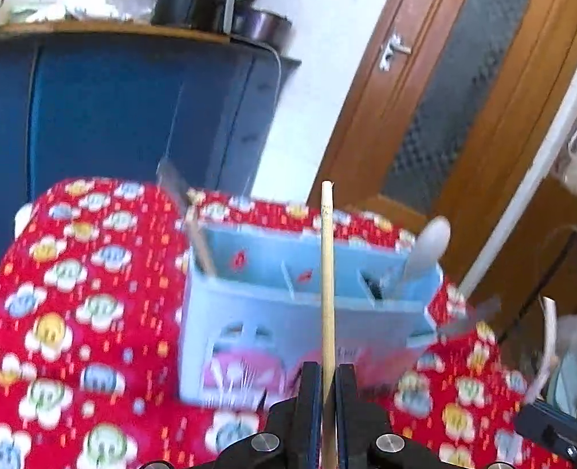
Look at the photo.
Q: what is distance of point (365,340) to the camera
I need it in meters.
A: 0.215 meters
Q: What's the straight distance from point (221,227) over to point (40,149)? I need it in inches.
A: 22.3 inches
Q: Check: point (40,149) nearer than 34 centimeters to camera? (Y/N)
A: N
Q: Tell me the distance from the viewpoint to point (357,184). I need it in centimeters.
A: 160.2 centimeters
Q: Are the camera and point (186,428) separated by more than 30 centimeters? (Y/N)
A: N
